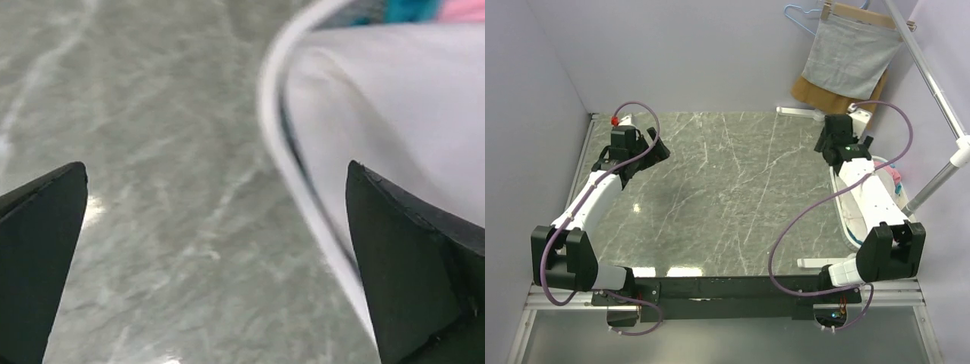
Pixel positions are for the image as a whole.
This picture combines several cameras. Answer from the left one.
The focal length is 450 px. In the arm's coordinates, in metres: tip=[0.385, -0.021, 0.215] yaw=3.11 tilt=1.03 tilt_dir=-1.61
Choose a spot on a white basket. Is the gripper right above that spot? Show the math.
White basket: at (280, 81)
Spot straight below the gripper: (220, 182)
Offset right in the picture: about 0.037 m
Offset up in the picture: about 0.060 m
Picture right, in the arm's axes = (cos(yaw), sin(yaw)) = (cos(3.11), sin(3.11)) = (-1.000, 0.032)
Picture up, in the arm's axes = (-sin(yaw), cos(yaw)) = (-0.032, -1.000)
Move = offset right * picture right + offset up * picture up = 0.037 * (-1.000, 0.032) + 0.060 * (-0.032, -1.000) = (-0.039, -0.059) m
Target = tip + move = (0.385, -0.021) + (-0.039, -0.059) = (0.346, -0.080) m
Distance to move = sqrt((-0.039)^2 + (-0.059)^2) = 0.071 m
Lined up (within 0.02 m)? 0.071 >= 0.02, so no
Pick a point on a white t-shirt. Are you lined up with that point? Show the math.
White t-shirt: at (427, 122)
Spot straight below the gripper: (220, 182)
Offset right in the picture: about 0.108 m
Offset up in the picture: about 0.029 m
Picture right, in the arm's axes = (cos(yaw), sin(yaw)) = (cos(3.11), sin(3.11)) = (-1.000, 0.032)
Picture up, in the arm's axes = (-sin(yaw), cos(yaw)) = (-0.032, -1.000)
Move = offset right * picture right + offset up * picture up = 0.108 * (-1.000, 0.032) + 0.029 * (-0.032, -1.000) = (-0.109, -0.026) m
Target = tip + move = (0.385, -0.021) + (-0.109, -0.026) = (0.276, -0.047) m
Distance to move = sqrt((-0.109)^2 + (-0.026)^2) = 0.112 m
Lined up (within 0.02 m)? 0.112 >= 0.02, so no
